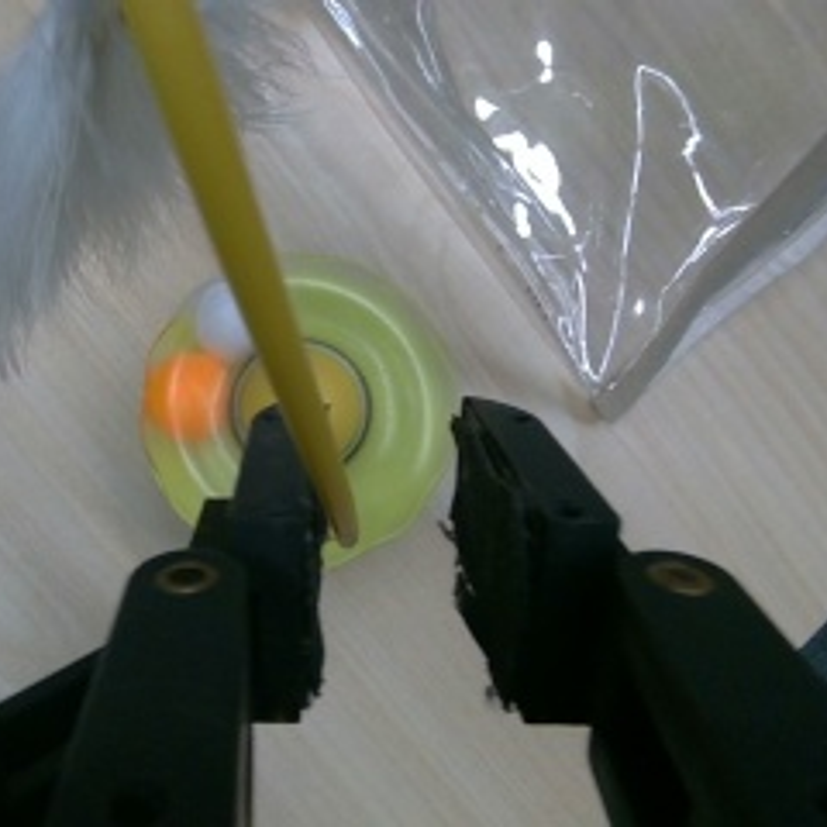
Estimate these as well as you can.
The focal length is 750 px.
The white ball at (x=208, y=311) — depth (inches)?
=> 7.8 in
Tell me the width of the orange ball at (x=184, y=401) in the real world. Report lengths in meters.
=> 0.021 m
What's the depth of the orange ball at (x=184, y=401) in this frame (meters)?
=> 0.195 m
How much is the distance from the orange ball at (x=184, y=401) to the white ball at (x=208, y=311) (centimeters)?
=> 2.5 cm
